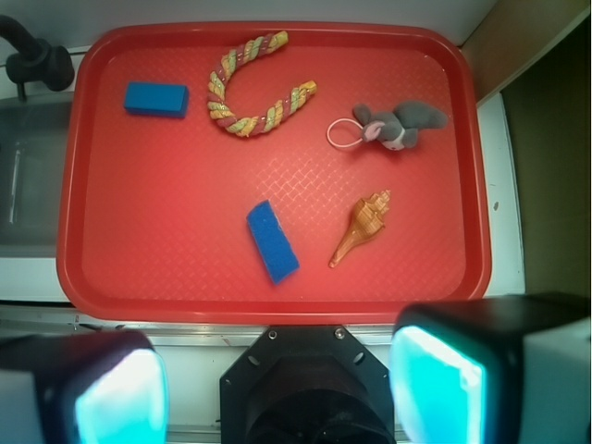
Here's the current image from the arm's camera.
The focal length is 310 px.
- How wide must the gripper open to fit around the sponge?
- 2.7 centimetres
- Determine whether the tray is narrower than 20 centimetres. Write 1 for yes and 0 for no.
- 0
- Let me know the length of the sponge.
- 6.7 centimetres
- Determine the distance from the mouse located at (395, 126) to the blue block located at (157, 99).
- 22.5 centimetres
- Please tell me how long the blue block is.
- 6.4 centimetres
